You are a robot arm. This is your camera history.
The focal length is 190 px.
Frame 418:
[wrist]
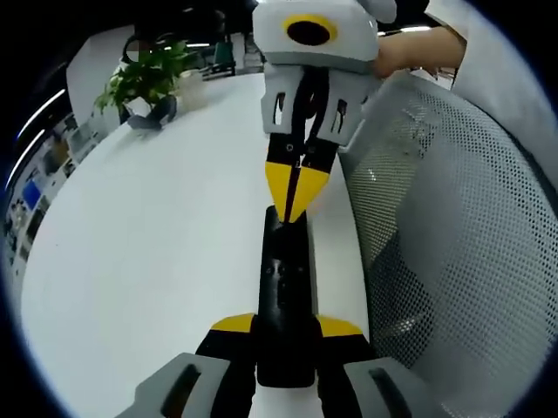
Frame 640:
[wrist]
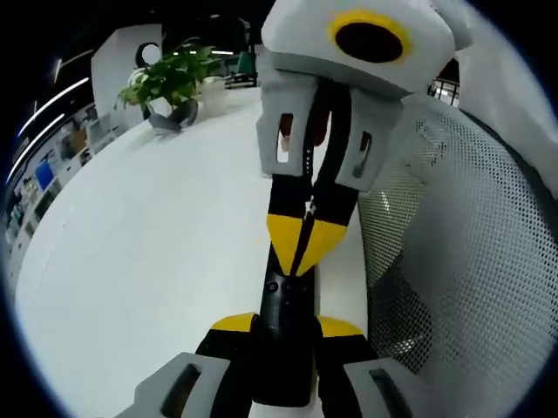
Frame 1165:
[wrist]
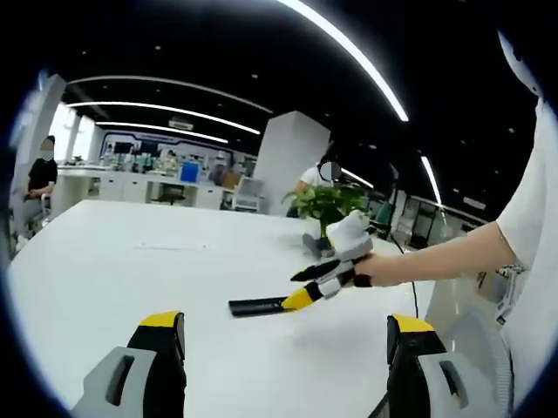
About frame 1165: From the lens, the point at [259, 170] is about 145.8 inches away.
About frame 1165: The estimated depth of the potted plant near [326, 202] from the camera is 29.6 inches.
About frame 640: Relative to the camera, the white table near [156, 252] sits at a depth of 6.3 inches.
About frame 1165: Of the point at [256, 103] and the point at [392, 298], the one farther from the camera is the point at [256, 103].
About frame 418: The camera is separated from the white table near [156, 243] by 6.4 inches.
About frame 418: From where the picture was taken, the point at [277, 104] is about 4.9 inches away.
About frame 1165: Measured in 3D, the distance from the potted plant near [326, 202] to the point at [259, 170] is 126.7 inches.
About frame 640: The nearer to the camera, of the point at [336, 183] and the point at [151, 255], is the point at [336, 183].
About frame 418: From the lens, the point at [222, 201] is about 7.7 inches away.
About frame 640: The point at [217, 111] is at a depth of 19.4 inches.
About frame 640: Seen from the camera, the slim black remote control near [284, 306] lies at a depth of 4.7 inches.
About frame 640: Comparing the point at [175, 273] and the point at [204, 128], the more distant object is the point at [204, 128].
